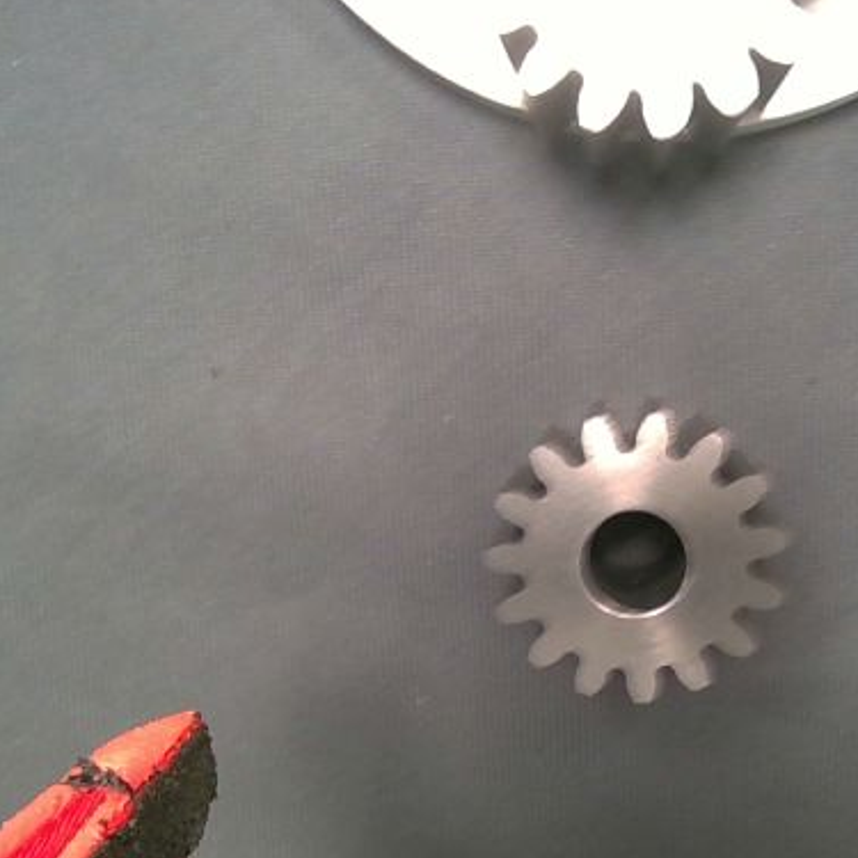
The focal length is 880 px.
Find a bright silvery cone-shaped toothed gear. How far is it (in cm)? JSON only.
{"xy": [662, 42], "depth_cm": 9.8}
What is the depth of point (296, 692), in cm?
15.8
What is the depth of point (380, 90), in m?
0.133
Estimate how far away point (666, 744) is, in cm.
15.5
